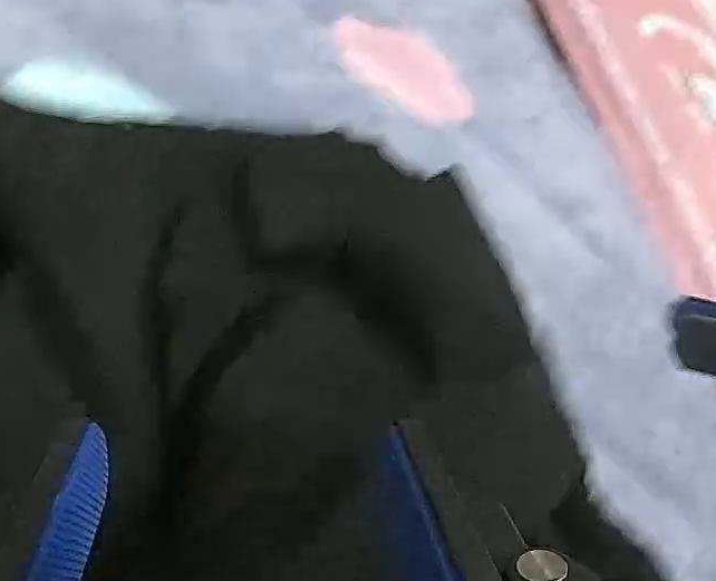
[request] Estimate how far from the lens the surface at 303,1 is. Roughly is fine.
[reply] roughly 592 mm
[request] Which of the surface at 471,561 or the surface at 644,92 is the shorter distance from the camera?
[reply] the surface at 471,561
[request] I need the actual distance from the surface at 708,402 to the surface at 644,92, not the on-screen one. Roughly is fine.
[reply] roughly 399 mm
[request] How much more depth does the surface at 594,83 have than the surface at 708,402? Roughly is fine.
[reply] roughly 190 mm
